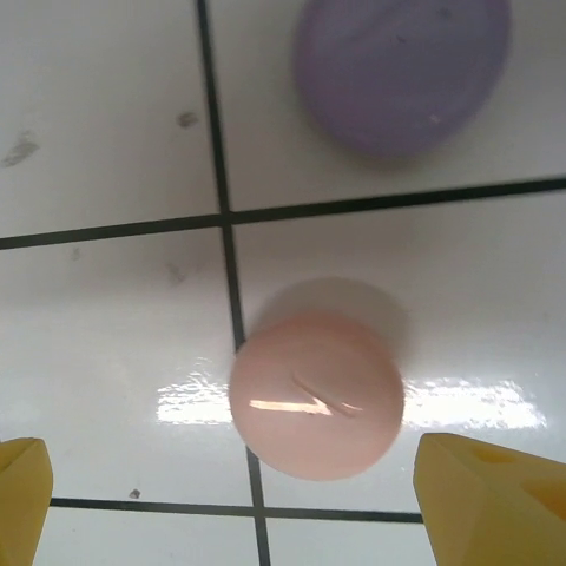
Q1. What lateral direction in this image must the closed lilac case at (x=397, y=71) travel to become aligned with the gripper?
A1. left

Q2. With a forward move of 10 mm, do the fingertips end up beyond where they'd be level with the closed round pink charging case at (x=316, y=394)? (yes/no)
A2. no

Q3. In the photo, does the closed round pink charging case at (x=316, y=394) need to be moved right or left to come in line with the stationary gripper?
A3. left

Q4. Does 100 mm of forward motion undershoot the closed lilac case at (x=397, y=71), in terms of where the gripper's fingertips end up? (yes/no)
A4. no

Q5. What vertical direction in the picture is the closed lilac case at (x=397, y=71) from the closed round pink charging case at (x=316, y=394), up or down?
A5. up

